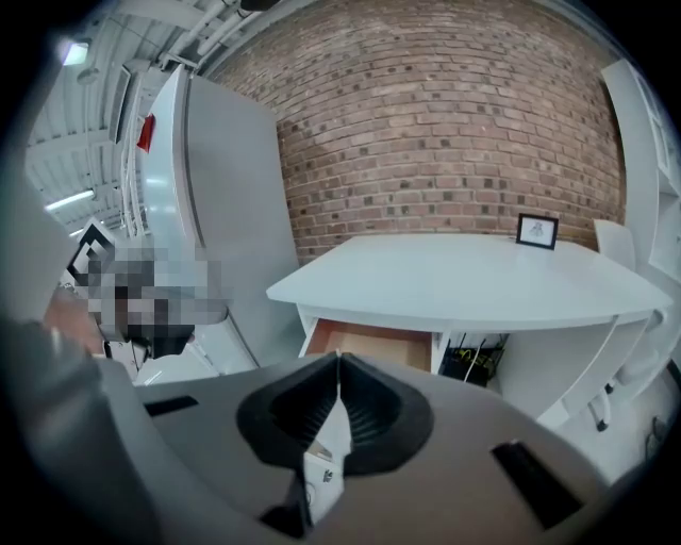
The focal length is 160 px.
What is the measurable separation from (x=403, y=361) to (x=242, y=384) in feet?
1.357

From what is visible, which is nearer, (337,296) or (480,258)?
(337,296)

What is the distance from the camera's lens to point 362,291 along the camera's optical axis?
0.288m

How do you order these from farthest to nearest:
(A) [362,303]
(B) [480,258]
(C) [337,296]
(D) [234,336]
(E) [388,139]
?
(E) [388,139], (D) [234,336], (B) [480,258], (C) [337,296], (A) [362,303]

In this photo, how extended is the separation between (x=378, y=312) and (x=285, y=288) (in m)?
0.198

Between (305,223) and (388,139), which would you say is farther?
(305,223)

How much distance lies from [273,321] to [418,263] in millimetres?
681

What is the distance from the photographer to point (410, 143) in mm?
560

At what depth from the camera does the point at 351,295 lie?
276 millimetres

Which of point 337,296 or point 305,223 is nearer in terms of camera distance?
point 337,296

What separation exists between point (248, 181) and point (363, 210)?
535mm

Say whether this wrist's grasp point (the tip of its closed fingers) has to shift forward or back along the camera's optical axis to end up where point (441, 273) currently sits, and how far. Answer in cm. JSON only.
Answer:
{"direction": "forward", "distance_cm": 21.0}

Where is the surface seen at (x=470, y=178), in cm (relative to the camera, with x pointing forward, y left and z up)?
(53.1, -56.4, 42.5)

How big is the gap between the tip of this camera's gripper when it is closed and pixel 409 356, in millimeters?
366

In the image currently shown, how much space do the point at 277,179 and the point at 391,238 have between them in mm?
641

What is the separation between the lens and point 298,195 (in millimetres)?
834

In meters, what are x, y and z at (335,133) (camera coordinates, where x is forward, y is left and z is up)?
(0.638, 0.032, 0.693)

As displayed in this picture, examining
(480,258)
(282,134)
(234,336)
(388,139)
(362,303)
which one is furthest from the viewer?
(282,134)

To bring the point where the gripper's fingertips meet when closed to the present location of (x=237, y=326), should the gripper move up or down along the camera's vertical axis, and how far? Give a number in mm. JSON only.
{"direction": "down", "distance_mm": 141}

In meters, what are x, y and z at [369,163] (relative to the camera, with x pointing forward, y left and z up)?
(0.655, -0.128, 0.520)

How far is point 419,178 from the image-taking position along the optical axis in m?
0.612

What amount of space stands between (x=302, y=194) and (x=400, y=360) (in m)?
0.887

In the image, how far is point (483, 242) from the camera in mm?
491

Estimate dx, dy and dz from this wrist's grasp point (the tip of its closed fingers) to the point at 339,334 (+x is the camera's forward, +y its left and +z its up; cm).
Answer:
(37.2, 0.0, -13.1)

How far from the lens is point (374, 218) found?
0.756 m

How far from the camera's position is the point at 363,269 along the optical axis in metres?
0.381

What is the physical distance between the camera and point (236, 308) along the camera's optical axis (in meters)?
0.533
